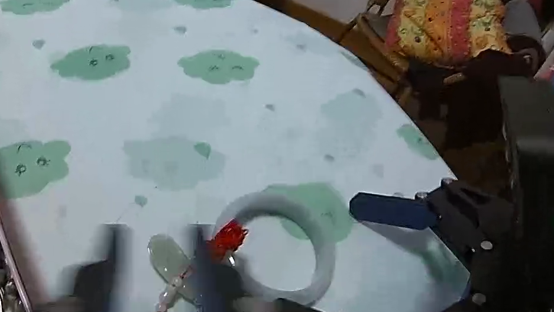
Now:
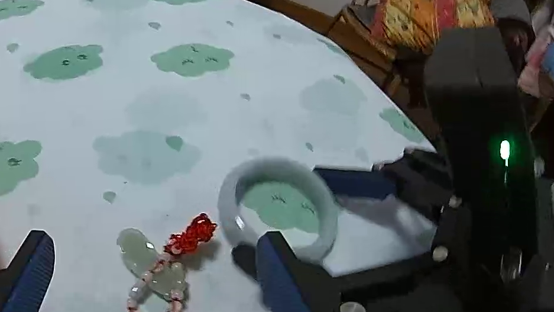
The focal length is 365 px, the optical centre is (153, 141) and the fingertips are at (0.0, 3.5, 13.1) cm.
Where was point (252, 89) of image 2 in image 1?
[277, 100]
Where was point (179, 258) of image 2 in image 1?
[208, 264]
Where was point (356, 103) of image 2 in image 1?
[374, 118]
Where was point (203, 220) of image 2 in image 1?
[233, 228]
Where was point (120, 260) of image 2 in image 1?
[150, 264]
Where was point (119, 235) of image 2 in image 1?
[150, 240]
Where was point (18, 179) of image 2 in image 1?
[48, 180]
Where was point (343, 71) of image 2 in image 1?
[363, 85]
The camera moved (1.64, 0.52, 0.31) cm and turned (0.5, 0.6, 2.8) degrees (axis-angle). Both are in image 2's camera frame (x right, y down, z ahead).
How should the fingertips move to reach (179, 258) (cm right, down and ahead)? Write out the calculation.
Match in image 1: (208, 264)
Lens distortion: small
With the camera's turn undone = (208, 264) rotated by (-0.5, -0.6, -2.8) degrees = (210, 265)
Parallax in x = 210 - 179 = 31 px
Pixels from centre = 210 - 153 = 57 px
Depth = (focal length * move right - pixels from centre * move ahead) / parallax = (365 * 1.64 - 57 * 0.31) / 31 = (598.6 - 17.67) / 31 = 580.93 / 31 = 18.7 cm
Right of the camera ~ 1.4 cm
Down from the camera ~ 6.2 cm
Offset = (right, down, depth) - fingertips = (1.4, 6.2, 18.7) - (0.0, 3.5, 13.1) = (1.4, 2.7, 5.6) cm
Between the fingers? no
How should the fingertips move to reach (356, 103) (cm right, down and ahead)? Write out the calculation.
Match in image 1: (374, 118)
Lens distortion: too large to triangulate
Depth ~ 27.2 cm
Right of the camera ~ 17.2 cm
Down from the camera ~ -3.2 cm
Offset = (right, down, depth) - fingertips = (17.2, -3.2, 27.2) - (0.0, 3.5, 13.1) = (17.2, -6.7, 14.1) cm
Between the fingers? no
